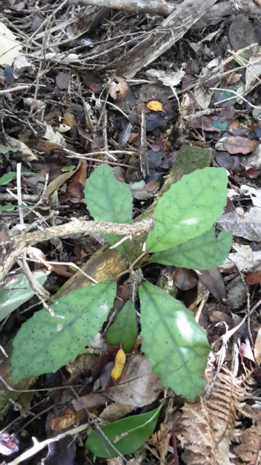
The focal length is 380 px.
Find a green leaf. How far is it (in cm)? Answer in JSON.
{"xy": [173, 341], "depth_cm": 27.3}
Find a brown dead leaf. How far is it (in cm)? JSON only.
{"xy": [136, 383], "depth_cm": 28.9}
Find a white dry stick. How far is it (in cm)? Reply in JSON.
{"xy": [19, 192], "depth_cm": 32.6}
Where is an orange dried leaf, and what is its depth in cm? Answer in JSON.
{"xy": [118, 366], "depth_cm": 29.2}
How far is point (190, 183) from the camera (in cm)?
29.2
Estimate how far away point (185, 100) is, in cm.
43.9
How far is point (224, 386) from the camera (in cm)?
28.7
